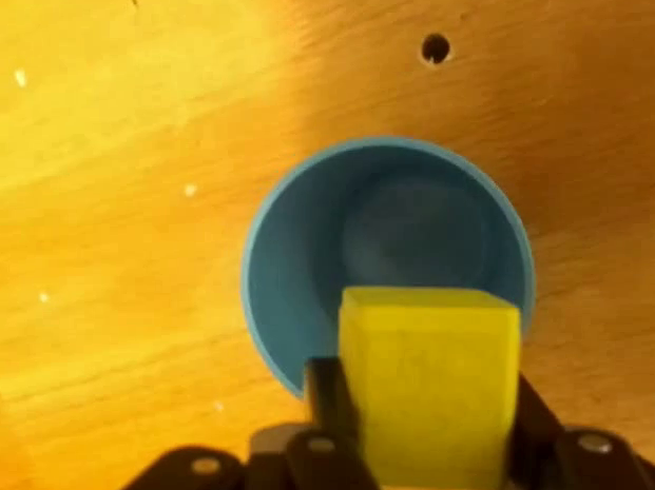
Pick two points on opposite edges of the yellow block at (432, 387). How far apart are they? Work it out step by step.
Actual span ~ 3.1 cm
Edges: (348, 384), (516, 391)
Span in the image = sqrt((516 - 348)**2 + (391 - 384)**2) = 168 px
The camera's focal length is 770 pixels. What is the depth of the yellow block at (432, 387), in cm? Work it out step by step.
Distance from the camera = focal length * actual span / span in the image = 770 * 3.1 / 168 = 14.2 cm
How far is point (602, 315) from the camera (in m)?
0.297
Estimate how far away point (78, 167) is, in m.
0.340
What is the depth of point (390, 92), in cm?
29.7
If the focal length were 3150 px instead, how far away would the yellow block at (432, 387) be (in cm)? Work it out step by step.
Distance from the camera = focal length * actual span / span in the image = 3150 * 3.1 / 168 = 58.1 cm
